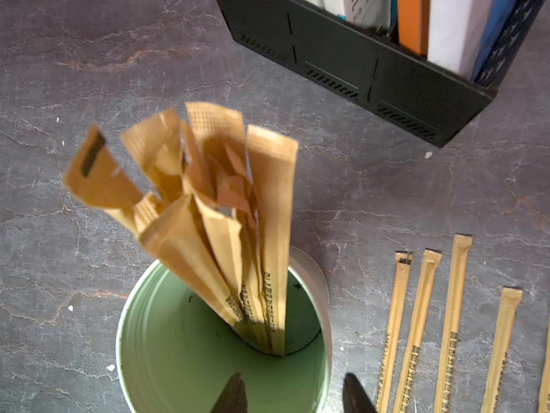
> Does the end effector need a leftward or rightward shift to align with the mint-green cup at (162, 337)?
Left
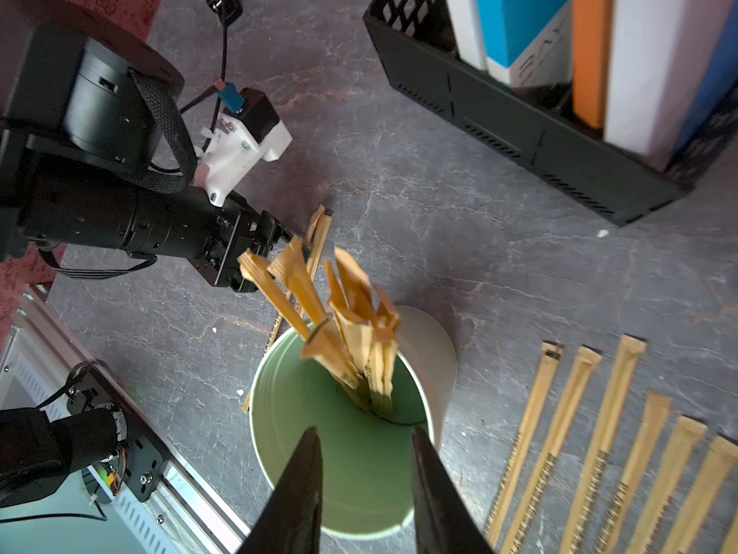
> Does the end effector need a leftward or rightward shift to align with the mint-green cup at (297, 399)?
Left
